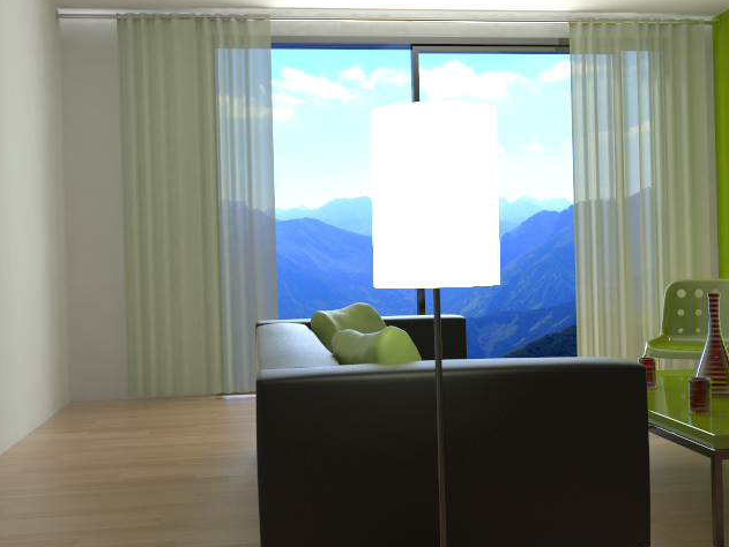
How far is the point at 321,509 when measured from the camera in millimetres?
2536

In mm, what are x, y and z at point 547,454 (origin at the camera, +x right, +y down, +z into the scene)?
(464, 459, 2589)

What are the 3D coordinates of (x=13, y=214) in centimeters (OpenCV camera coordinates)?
(-185, -31, 550)

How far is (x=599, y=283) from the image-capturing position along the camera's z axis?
7.25 meters

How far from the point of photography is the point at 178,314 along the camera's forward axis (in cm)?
696

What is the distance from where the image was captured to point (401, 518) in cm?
256

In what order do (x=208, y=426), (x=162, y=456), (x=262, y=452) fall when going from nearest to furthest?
(x=262, y=452) → (x=162, y=456) → (x=208, y=426)

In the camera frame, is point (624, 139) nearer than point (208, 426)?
No

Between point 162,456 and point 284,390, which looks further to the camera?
point 162,456

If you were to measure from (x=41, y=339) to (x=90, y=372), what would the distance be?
96cm

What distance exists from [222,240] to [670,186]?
10.6 feet

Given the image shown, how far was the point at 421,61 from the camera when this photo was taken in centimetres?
1348

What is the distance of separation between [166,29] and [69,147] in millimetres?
1029

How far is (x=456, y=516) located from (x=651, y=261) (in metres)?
5.11

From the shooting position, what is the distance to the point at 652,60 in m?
7.32

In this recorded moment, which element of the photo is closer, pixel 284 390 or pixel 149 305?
pixel 284 390

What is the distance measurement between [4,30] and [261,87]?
1.99 metres

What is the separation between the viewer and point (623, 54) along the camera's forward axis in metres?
7.25

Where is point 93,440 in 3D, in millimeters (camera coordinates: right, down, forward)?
(-1418, 873, 5450)

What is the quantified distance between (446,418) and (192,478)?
212 centimetres

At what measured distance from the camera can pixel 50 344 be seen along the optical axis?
6383mm

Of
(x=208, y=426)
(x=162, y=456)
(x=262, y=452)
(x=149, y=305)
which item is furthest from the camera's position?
(x=149, y=305)

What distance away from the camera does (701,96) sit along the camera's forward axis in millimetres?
7318
